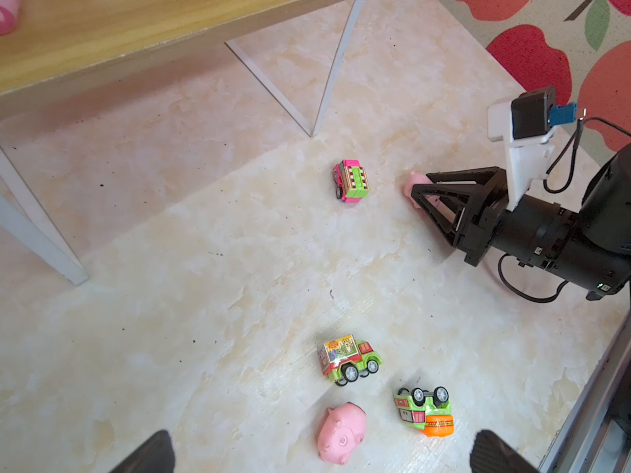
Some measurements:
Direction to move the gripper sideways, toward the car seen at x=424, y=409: right.
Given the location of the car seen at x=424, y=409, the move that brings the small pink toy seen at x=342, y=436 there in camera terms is 7.4 centimeters to the right, 1.0 centimeters up and 2.5 centimeters forward.
